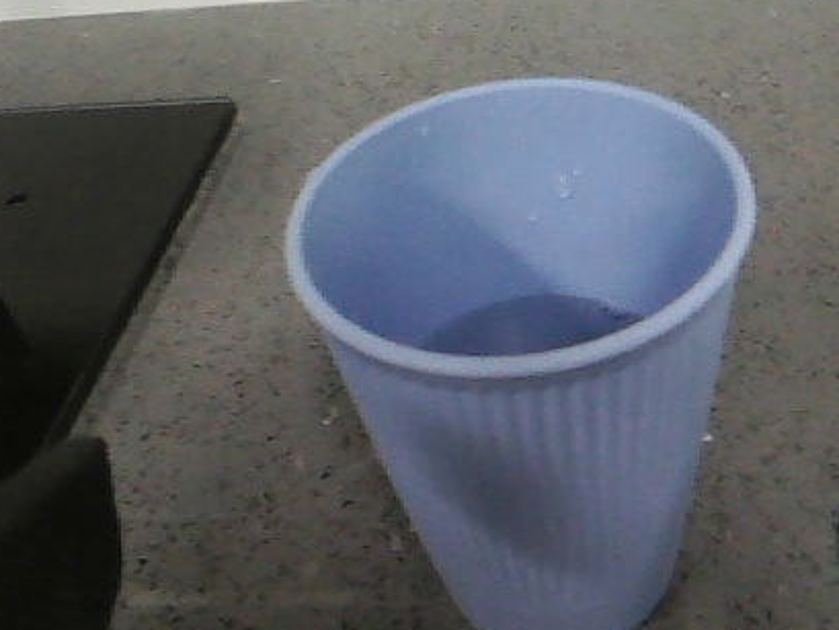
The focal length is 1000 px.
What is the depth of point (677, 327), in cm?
15.1
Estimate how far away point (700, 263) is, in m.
0.188
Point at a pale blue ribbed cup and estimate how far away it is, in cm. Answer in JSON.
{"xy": [503, 224], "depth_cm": 22.4}
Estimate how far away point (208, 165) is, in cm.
39.3
